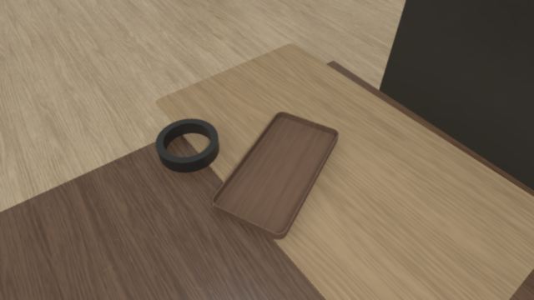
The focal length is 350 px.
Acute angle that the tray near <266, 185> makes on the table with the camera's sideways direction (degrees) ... 62 degrees
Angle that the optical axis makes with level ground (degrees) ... 47 degrees
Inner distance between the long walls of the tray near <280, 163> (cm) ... 11.2 cm
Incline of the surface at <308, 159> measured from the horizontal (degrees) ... 0 degrees
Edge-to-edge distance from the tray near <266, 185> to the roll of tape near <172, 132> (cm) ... 4.4 cm
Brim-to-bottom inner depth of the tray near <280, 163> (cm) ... 1.2 cm
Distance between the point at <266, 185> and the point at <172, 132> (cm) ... 18.6 cm
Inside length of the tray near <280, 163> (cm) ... 22.0 cm
